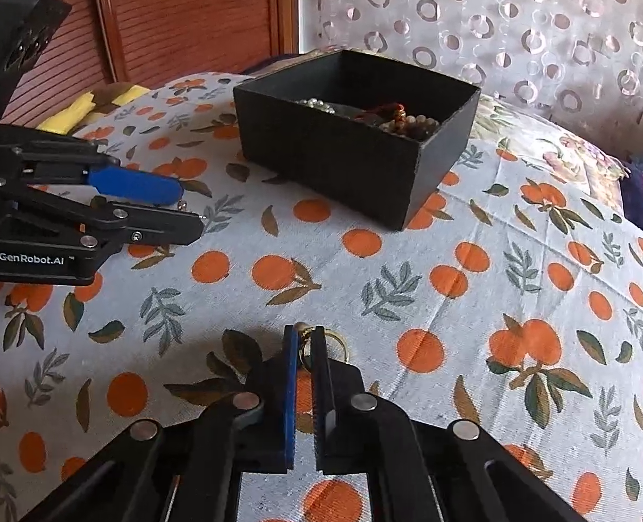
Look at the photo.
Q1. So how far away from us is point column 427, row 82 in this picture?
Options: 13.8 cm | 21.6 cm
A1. 21.6 cm

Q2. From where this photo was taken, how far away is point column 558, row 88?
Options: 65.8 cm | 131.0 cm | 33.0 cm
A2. 131.0 cm

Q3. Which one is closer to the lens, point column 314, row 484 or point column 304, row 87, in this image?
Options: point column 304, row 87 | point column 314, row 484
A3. point column 314, row 484

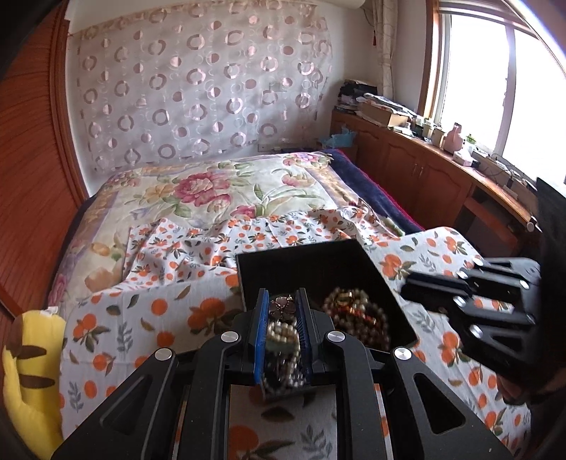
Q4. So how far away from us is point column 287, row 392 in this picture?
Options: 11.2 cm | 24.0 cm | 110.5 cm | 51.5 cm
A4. 11.2 cm

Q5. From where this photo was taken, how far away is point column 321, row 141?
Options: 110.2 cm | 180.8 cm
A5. 180.8 cm

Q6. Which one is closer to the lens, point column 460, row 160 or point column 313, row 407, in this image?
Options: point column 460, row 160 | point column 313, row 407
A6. point column 313, row 407

